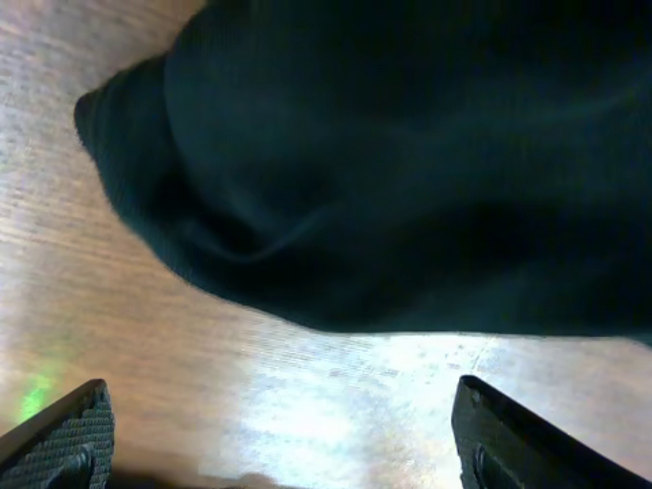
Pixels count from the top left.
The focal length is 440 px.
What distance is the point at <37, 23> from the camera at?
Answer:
About 0.087 m.
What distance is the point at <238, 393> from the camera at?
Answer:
About 0.173 m.
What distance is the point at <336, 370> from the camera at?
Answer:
About 0.169 m.
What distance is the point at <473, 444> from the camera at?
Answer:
About 0.089 m.
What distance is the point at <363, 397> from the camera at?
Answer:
About 0.181 m.
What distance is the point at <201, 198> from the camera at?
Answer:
About 0.092 m.
